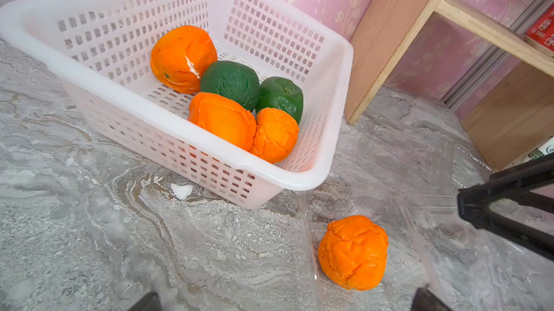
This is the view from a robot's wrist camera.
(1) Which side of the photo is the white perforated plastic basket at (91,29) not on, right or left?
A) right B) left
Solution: A
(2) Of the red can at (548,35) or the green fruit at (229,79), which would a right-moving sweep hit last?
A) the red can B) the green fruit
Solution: A
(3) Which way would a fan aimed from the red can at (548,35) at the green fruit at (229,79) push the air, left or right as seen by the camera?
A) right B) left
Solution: B
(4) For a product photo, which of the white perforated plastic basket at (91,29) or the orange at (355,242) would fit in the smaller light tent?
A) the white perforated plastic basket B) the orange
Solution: B
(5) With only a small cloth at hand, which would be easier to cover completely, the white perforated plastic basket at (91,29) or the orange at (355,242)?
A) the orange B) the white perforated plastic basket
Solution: A
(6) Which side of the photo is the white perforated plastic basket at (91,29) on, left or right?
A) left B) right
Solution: A
